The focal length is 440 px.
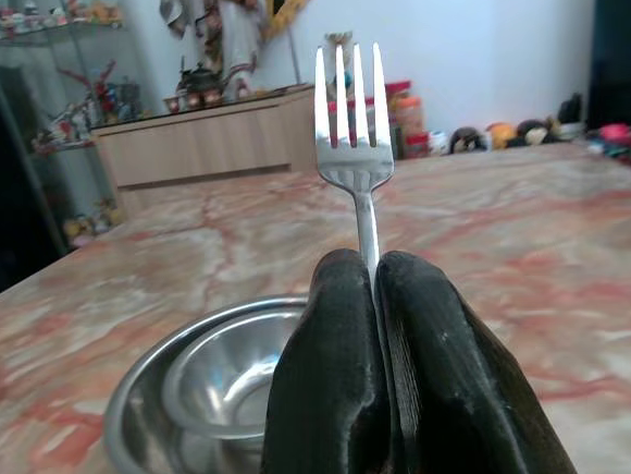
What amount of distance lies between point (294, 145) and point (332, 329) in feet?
3.453

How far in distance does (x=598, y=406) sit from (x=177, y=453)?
22.3cm

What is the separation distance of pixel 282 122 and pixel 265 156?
0.093 metres

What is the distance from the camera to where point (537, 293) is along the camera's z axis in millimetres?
349

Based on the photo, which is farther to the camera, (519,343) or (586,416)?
(519,343)

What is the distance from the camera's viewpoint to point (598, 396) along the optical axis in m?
0.241

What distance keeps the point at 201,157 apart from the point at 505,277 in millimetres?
891

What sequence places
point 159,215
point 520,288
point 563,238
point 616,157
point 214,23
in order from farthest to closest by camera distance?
1. point 214,23
2. point 616,157
3. point 159,215
4. point 563,238
5. point 520,288

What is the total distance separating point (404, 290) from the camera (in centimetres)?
7.5

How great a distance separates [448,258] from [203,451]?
297 mm

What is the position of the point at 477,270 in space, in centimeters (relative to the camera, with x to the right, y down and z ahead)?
(14.8, 3.1, 40.1)

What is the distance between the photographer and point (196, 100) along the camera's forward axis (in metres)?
1.128

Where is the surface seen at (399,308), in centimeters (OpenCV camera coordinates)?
(1.4, 1.2, 7.3)

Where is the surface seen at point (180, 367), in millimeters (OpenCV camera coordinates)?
(-79, 77, 260)

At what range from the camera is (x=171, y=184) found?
116.8 cm

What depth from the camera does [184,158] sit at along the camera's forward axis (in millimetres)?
1127

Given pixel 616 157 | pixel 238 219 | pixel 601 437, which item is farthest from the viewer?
pixel 616 157

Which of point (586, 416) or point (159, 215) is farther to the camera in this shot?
point (159, 215)

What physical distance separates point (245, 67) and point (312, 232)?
92.3 centimetres

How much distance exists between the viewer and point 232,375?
0.897 feet

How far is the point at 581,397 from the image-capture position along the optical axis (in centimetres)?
24.2

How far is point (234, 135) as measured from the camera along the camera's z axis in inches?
42.17

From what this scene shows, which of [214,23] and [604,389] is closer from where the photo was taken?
[604,389]
